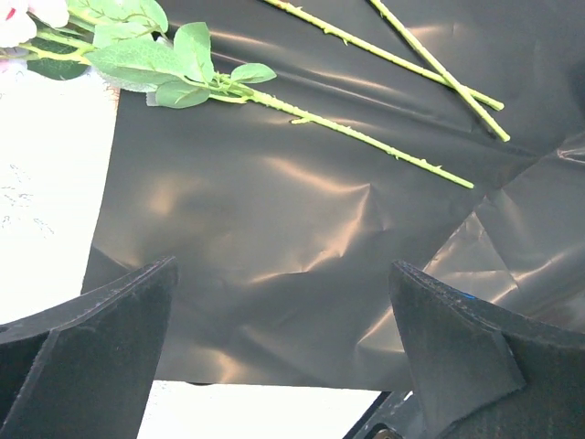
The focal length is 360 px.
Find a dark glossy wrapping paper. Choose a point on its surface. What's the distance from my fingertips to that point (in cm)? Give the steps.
Where the fingertips would meet: at (282, 266), depth ≈ 14.9 cm
Dark glossy wrapping paper: at (285, 219), depth ≈ 29.9 cm
Ahead = object depth - fingertip depth = 29.9 - 14.9 = 15.0 cm
Right of the fingertips ≈ 0.2 cm
Down from the fingertips ≈ -2.1 cm
Distance = √(ahead² + right² + down²) = √(15.0² + 0.2² + (-2.1)²) = 15.1 cm
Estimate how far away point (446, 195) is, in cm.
33.3
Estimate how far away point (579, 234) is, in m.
0.379
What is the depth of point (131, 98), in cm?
25.9
